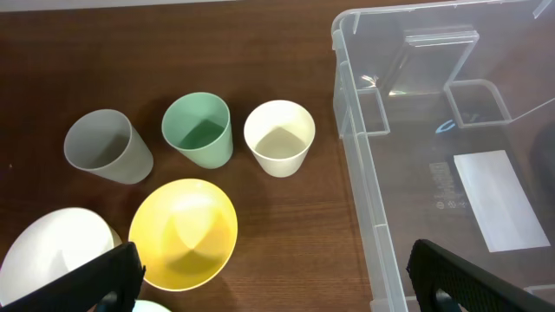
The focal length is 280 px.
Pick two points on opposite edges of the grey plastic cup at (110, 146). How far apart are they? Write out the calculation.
Actual size ≈ 7.5 cm
Edge pixels: (100, 176), (122, 114)
Size in pixels = √((122 - 100)² + (176 - 114)²) = 66 px
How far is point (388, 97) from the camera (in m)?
0.422
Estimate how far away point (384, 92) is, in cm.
42.1
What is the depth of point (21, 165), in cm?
39.6
